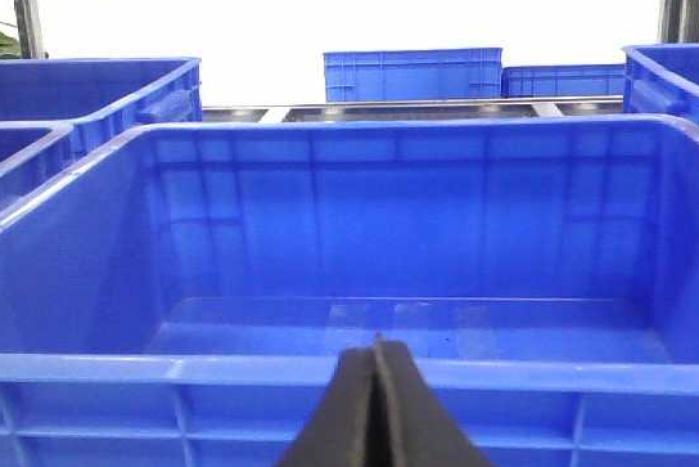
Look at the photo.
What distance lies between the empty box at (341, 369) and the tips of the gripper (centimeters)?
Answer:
roughly 1.8 centimeters
